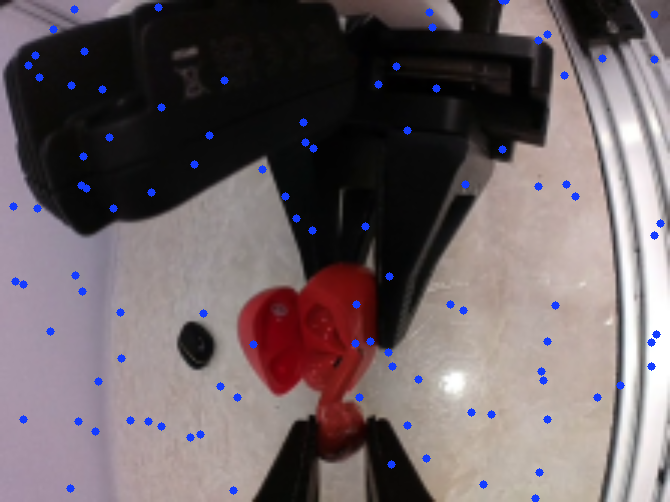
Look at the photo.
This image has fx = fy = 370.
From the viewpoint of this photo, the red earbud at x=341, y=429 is 3 in away.
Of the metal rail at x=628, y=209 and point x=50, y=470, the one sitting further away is point x=50, y=470.
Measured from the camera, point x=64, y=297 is 21 in away.
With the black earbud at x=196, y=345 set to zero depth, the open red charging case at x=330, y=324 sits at -11 in.
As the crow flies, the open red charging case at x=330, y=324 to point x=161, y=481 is 20 in.
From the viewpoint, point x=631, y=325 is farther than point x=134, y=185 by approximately 6 in.
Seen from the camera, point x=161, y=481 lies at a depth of 17 in.
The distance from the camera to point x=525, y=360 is 9 in.
